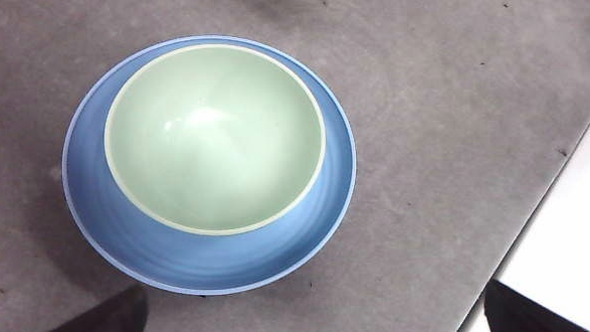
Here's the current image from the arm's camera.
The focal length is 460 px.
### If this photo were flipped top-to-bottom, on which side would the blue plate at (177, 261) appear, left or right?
left

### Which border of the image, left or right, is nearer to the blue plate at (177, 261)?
left

